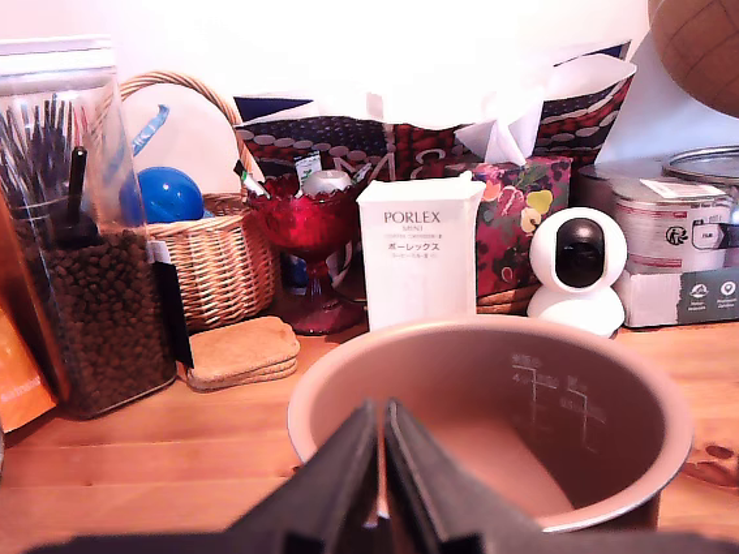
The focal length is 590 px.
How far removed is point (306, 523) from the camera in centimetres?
8.1

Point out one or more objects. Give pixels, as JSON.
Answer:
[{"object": "smaller inner pot", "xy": [584, 490]}]

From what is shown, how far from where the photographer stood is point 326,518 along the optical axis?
0.08 m

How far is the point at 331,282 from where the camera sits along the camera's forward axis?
51.6 centimetres

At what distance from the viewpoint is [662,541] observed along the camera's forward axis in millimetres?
56

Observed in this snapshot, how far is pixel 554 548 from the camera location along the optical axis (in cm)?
5.6

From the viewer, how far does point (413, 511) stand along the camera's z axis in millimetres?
89

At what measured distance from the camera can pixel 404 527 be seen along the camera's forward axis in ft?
0.33
